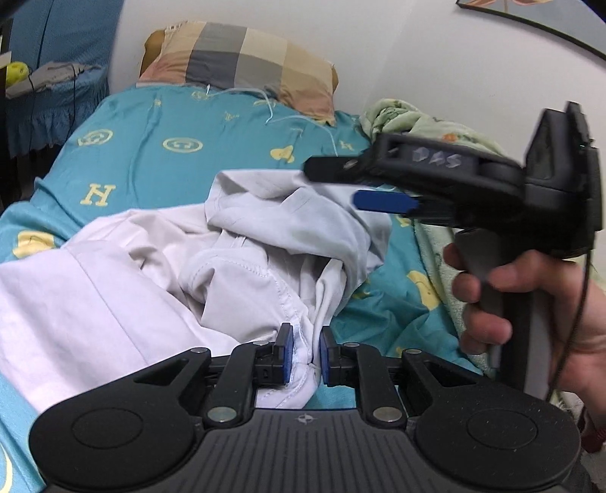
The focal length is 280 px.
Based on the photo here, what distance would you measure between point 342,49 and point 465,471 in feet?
4.922

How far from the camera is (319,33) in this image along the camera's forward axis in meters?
0.977

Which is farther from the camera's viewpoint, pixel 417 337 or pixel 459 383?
pixel 417 337

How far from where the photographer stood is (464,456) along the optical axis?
0.135 feet

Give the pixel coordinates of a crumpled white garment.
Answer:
(132, 288)

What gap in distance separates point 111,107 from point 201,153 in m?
0.311

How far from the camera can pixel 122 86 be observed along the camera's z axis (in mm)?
874

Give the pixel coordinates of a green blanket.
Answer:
[416,116]

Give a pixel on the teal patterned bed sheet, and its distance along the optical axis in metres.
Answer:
(152,159), 0.383 metres

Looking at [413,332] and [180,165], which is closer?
[413,332]

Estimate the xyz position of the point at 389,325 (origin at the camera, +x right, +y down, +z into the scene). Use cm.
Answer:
(9.2, 6.6, 30.0)

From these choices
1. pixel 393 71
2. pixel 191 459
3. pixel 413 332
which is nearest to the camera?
pixel 191 459

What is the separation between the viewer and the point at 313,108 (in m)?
0.899

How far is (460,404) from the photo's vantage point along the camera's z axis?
0.059 m

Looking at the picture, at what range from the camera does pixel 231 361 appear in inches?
3.47

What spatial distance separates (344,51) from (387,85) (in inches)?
11.39

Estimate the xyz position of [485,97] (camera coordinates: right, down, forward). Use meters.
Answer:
(0.642, -0.601, 0.728)

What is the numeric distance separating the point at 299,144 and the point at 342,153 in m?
0.144

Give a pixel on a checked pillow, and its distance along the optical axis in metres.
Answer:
(241,64), 0.786 metres

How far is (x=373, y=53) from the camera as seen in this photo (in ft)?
3.662

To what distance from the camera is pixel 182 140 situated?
0.455 meters
